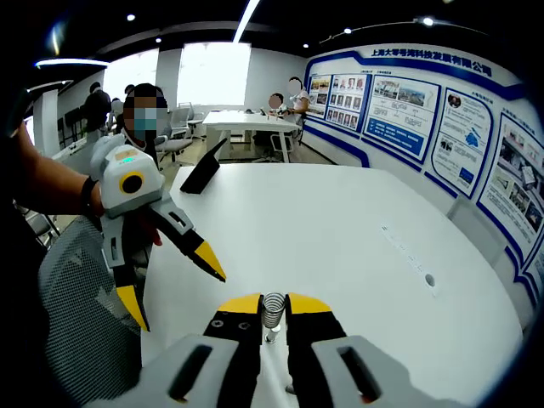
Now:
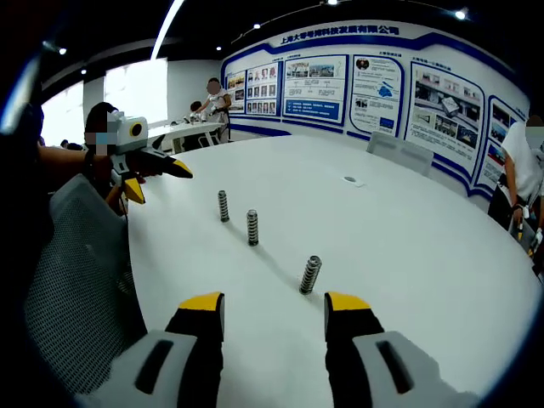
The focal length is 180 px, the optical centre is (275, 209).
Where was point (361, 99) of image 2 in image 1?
[447, 140]
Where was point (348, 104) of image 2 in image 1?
[433, 142]
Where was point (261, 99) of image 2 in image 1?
[343, 110]
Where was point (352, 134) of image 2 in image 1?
[430, 177]
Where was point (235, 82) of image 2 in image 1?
[319, 85]
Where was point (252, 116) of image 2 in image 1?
[331, 125]
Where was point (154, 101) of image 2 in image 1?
[232, 84]
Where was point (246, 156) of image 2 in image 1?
[321, 200]
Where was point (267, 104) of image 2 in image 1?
[349, 117]
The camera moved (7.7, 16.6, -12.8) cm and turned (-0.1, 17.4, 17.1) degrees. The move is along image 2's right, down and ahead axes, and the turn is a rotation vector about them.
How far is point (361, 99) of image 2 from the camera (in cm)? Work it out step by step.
In image 1: (447, 140)
Lens distortion: too large to triangulate
Depth ~ 172.4 cm
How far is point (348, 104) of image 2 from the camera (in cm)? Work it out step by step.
In image 1: (433, 142)
Lens distortion: too large to triangulate
Depth ~ 189.1 cm
